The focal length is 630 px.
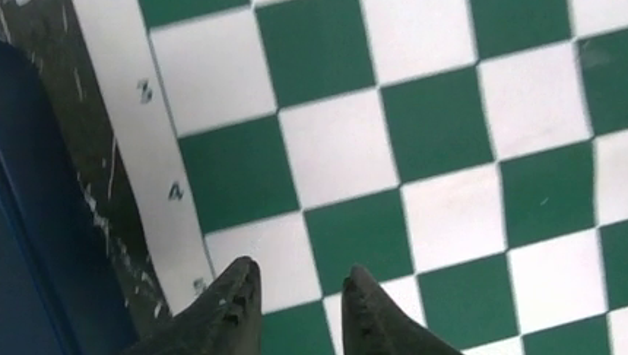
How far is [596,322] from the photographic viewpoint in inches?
10.01

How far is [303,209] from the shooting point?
0.766ft

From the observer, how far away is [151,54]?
8.61 inches

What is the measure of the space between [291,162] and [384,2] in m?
0.065

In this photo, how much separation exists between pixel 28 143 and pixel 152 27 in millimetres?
58

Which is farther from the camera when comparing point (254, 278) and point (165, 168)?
point (165, 168)

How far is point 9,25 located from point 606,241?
234 millimetres

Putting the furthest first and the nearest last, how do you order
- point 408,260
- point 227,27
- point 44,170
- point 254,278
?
point 408,260
point 227,27
point 44,170
point 254,278

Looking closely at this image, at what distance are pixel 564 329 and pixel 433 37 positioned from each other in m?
0.129

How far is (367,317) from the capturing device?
105mm

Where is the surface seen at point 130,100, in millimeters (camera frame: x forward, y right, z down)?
(221, -64, -27)

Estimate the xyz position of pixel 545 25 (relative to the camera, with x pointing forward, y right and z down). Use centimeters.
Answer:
(22.9, 8.3, -5.4)

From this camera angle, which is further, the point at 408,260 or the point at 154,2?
the point at 408,260

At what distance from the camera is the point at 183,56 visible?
0.721 feet

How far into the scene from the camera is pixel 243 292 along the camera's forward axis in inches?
4.69

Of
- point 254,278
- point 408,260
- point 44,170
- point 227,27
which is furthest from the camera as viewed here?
point 408,260

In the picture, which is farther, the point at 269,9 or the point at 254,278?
the point at 269,9

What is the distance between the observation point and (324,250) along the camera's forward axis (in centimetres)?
23.7

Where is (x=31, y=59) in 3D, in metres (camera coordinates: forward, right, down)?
(0.216, -0.097, -0.040)

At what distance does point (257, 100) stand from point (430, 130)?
0.208ft

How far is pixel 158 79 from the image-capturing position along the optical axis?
22.1 cm

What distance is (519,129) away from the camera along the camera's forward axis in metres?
0.235

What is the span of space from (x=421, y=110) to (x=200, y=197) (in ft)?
0.282
